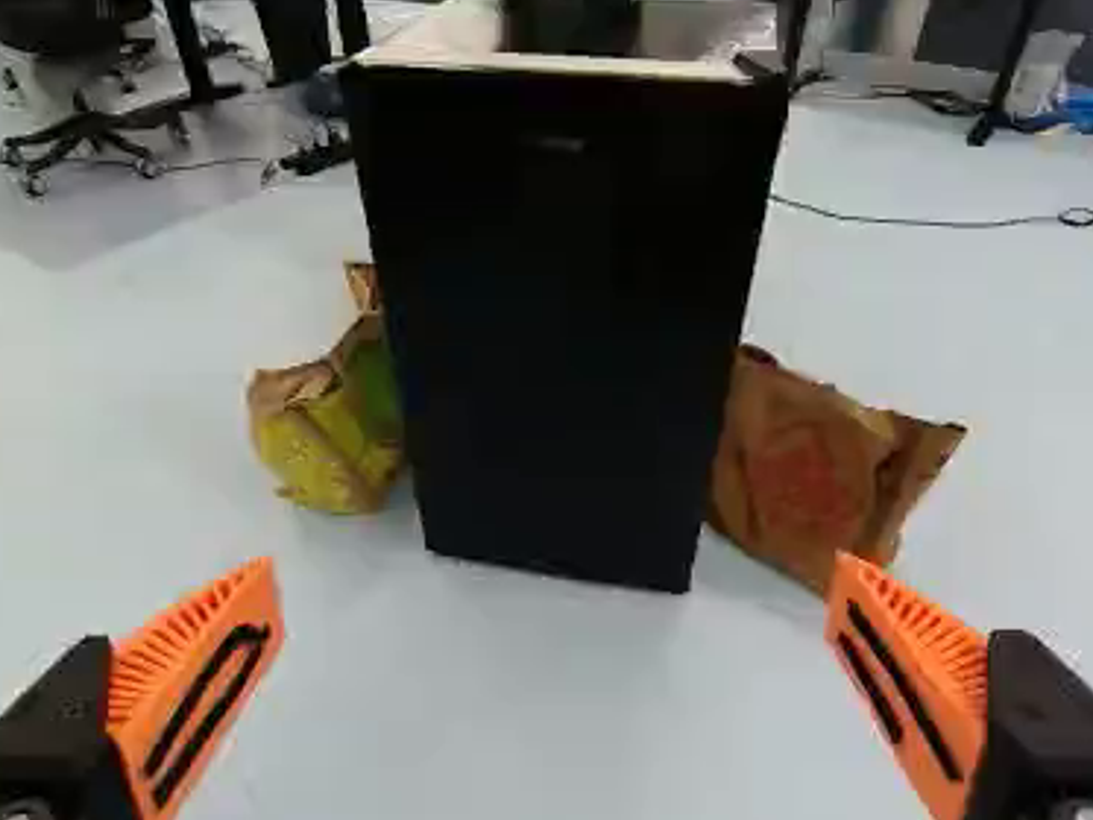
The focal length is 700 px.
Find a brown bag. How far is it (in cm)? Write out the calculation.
Location: (821, 472)
Edge pixels: (784, 569), (849, 399)
Span in the image = √((849 - 784)² + (569 - 399)²) = 182 px
True span ≈ 29.8 cm
Distance = focal length × true span / span in the image = 700 × 29.8 / 182 = 114.6 cm
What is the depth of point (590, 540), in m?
1.096
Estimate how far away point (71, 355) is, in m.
1.677
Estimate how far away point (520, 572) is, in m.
1.176
